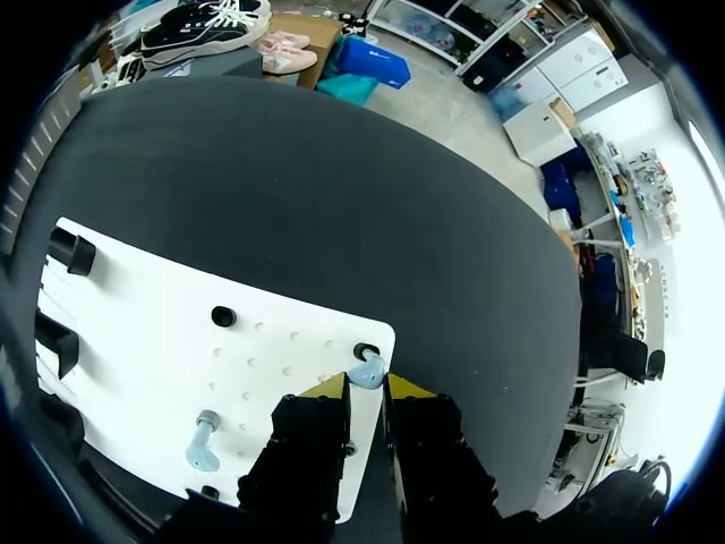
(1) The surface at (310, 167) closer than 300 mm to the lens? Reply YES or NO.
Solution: YES
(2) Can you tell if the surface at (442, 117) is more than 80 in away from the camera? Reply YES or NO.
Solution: NO
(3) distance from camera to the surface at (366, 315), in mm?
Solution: Approximately 149 mm.
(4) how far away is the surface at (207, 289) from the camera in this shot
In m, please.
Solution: I'd estimate 0.109 m.
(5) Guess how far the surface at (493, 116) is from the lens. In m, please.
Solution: I'd say 1.798 m.
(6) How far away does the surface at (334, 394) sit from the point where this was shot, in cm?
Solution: About 8.6 cm from the camera.
